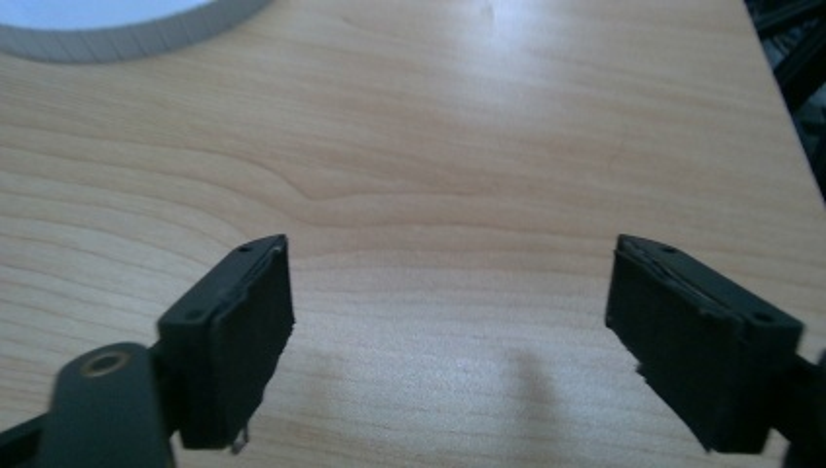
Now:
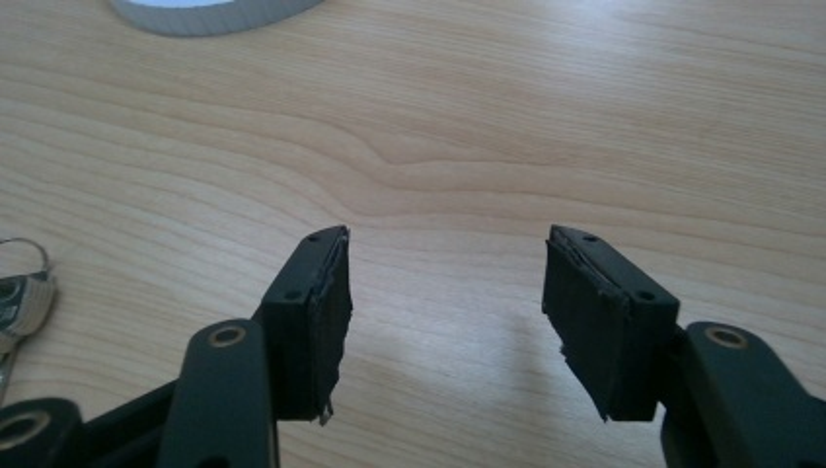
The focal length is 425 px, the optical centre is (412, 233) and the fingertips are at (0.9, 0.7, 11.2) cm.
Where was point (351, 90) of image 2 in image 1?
[265, 122]
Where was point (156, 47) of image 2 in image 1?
[28, 74]
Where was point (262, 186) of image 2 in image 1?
[164, 230]
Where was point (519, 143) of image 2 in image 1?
[443, 173]
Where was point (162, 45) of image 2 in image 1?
[36, 72]
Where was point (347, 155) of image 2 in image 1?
[263, 191]
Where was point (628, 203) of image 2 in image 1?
[552, 229]
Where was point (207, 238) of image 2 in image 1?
[96, 295]
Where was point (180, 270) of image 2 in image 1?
[59, 335]
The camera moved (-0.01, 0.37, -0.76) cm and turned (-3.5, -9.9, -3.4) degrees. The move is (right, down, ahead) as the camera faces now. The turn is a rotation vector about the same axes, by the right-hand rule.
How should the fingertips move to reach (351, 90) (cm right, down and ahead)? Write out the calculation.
In image 1: (265, 122)
Lens distortion: small
Corrected for the turn = (265, 122) rotated by (3.5, 9.9, 3.4) degrees = (349, 93)
Shift in y = 93 - 90 = 3 px, too small to triangulate
Depth by eye ~ 18.4 cm
Right of the camera = (x - centre x) * depth / focal length = (351 - 412) * 18.4 / 425 = -2.6 cm
Down from the camera = (y - centre y) * depth / focal length = (90 - 233) * 18.4 / 425 = -6.2 cm
From the fingertips = (right, down, depth) - fingertips = (-2.6, -6.2, 18.4) - (0.9, 0.7, 11.2) = (-3.5, -6.9, 7.2) cm
Is that point where the fingertips would close? no
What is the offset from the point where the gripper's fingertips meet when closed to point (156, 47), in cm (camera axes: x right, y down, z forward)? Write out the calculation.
In image 1: (28, 74)
Lens distortion: small
Corrected for the turn = (28, 74) rotated by (3.5, 9.9, 3.4) degrees = (146, 47)
Shift in x = 146 - 156 = -10 px
Pixels from centre = 146 - 412 = -266 px
Depth = (focal length * move right - pixels from centre * move ahead) / shift = (425 * (-0.01) - (-266) * (-0.76)) / (-10) = (-4.25 - 202.16) / (-10) = -206.41 / (-10) = 20.6 cm
Right of the camera = (x - centre x) * depth / focal length = (156 - 412) * 20.6 / 425 = -12.4 cm
Down from the camera = (y - centre y) * depth / focal length = (47 - 233) * 20.6 / 425 = -9.0 cm
From the fingertips = (right, down, depth) - fingertips = (-12.4, -9.0, 20.6) - (0.9, 0.7, 11.2) = (-13.3, -9.7, 9.4) cm
Is that point where the fingertips would close? no
